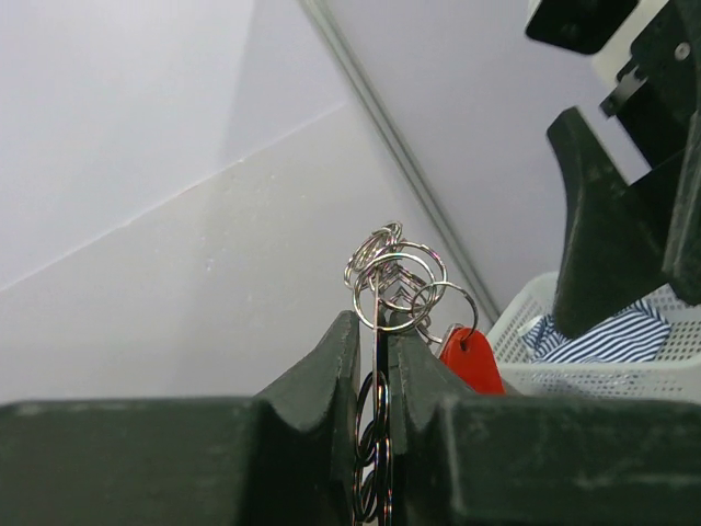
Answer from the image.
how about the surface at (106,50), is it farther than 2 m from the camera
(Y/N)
N.

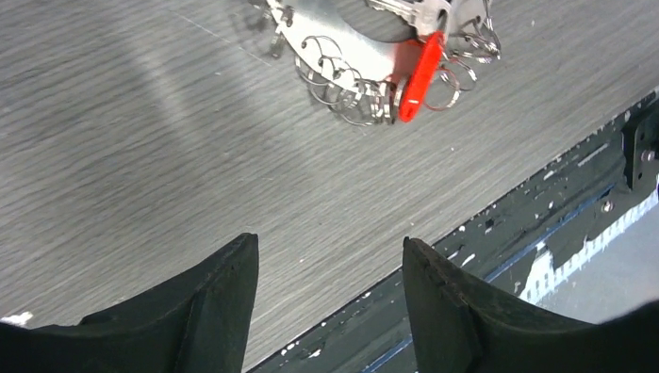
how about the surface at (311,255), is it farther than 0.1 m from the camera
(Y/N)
Y.

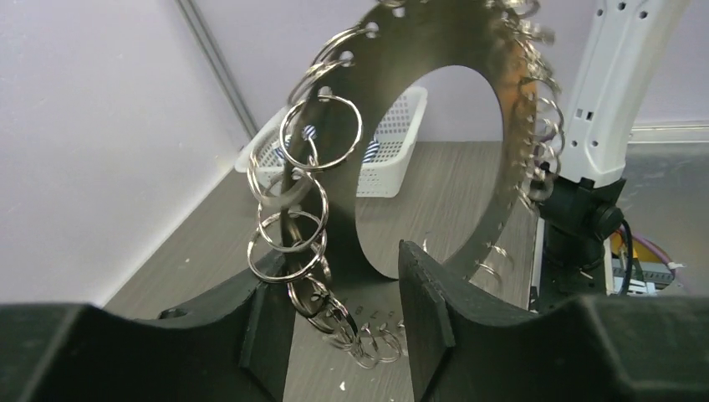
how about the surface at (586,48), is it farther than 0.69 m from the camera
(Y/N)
N.

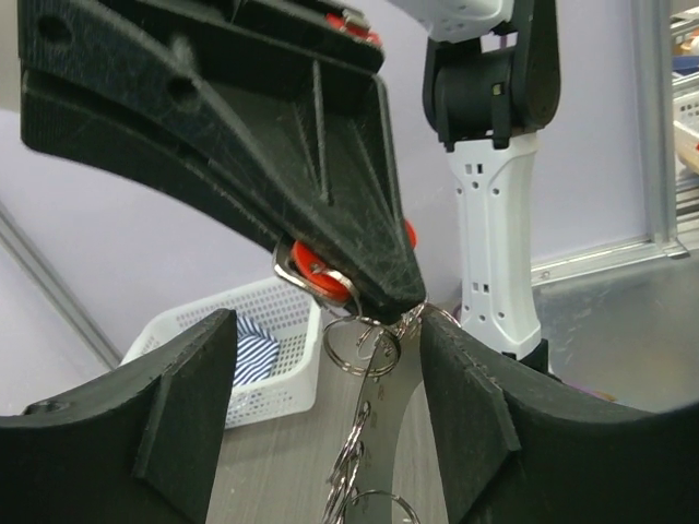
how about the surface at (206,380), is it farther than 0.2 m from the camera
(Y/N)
N.

